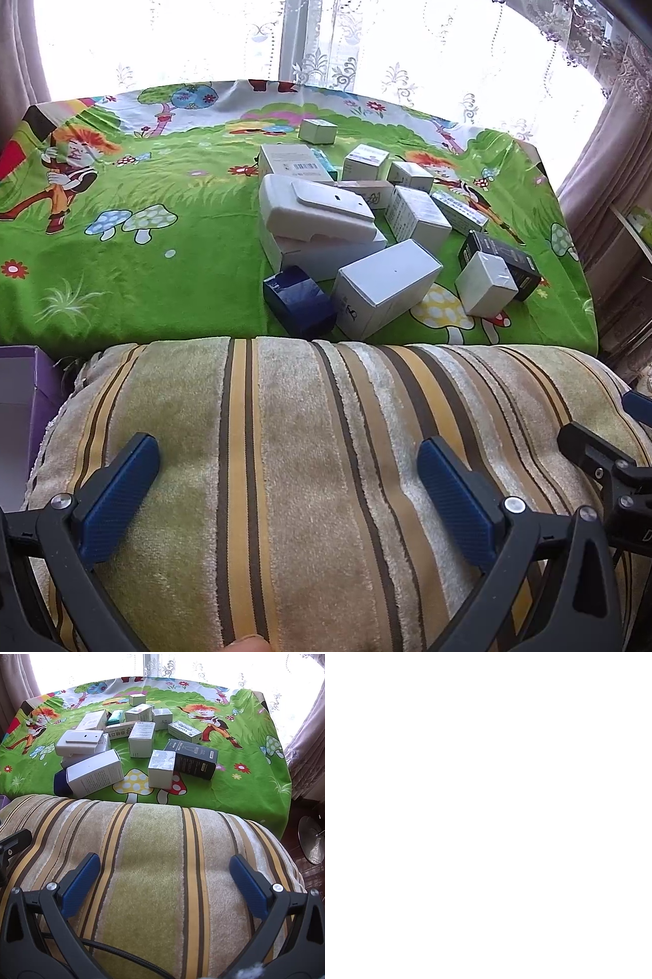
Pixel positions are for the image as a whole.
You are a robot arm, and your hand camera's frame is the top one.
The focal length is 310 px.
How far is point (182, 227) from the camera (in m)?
0.265
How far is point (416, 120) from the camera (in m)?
0.513
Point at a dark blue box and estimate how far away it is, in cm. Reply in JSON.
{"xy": [299, 305], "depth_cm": 19.5}
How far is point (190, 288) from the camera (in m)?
0.225
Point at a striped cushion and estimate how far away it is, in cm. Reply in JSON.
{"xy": [294, 476], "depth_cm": 10.0}
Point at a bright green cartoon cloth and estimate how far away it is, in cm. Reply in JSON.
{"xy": [103, 280], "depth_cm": 22.3}
